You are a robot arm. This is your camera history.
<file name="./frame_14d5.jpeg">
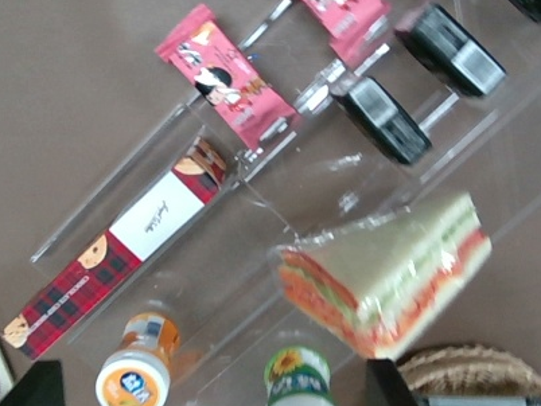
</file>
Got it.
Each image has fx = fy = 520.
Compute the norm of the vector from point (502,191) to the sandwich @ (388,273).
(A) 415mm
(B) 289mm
(B) 289mm
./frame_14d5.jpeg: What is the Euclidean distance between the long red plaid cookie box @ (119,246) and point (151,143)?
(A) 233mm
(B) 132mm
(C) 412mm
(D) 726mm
(B) 132mm
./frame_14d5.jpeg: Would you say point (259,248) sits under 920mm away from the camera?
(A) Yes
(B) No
(A) Yes
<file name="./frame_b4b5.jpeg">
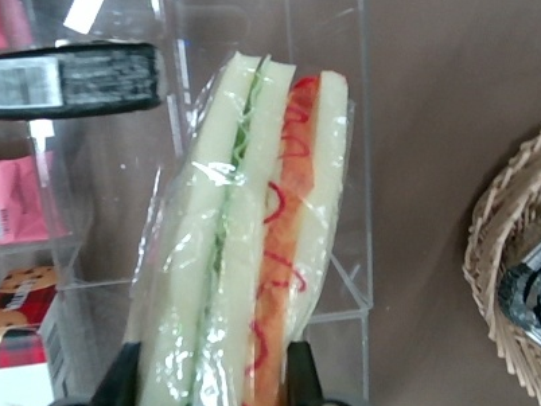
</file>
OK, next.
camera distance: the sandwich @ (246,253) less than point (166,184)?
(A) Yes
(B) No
(A) Yes
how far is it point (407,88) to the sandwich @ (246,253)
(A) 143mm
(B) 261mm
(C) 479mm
(B) 261mm
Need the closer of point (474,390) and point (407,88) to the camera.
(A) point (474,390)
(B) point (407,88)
(B) point (407,88)
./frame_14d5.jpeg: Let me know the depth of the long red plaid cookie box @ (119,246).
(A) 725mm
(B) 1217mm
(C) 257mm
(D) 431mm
(D) 431mm
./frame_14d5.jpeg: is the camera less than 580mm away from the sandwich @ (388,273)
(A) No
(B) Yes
(B) Yes
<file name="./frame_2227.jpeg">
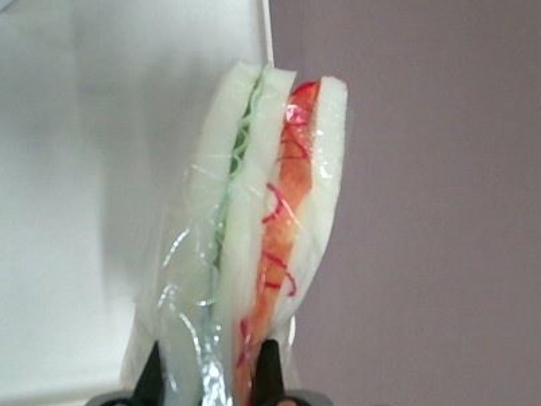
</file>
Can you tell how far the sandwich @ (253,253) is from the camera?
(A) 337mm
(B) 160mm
(B) 160mm
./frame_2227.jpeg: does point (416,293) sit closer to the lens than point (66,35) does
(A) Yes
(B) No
(B) No
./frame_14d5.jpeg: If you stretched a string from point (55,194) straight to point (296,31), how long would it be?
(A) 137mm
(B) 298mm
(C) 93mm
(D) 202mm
(B) 298mm
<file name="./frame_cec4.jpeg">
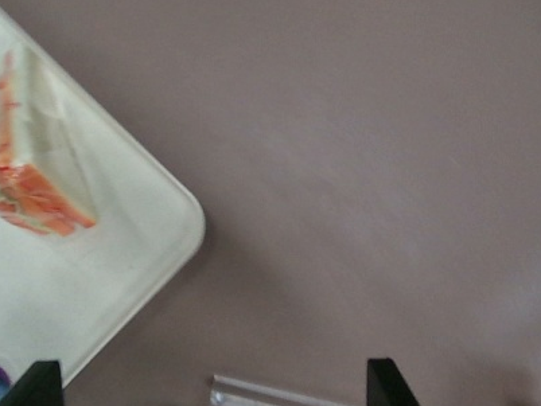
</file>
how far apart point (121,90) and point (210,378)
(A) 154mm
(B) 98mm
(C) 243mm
(C) 243mm
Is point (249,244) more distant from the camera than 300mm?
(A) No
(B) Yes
(B) Yes
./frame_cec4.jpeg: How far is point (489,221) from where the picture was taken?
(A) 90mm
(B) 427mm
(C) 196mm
(B) 427mm
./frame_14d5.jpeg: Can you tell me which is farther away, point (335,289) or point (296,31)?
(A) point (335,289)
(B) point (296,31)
(B) point (296,31)
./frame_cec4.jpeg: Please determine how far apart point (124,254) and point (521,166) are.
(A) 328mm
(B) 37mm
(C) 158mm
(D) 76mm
(A) 328mm
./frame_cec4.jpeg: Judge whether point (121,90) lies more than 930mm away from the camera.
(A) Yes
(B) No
(B) No
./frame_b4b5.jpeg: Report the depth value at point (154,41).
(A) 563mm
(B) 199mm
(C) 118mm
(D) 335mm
(D) 335mm
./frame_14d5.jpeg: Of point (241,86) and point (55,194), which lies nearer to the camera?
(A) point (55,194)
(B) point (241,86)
(B) point (241,86)
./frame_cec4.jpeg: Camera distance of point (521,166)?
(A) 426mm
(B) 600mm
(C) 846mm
(A) 426mm
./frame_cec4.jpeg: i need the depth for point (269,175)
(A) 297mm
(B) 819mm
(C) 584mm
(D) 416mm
(D) 416mm
